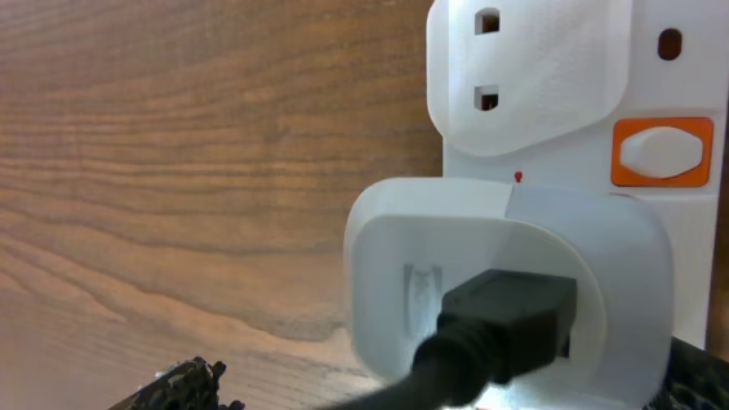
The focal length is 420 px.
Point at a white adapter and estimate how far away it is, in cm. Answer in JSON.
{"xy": [577, 84], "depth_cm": 9.7}
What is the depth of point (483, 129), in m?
0.107
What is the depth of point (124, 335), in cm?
23.7
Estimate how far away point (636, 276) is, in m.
0.071
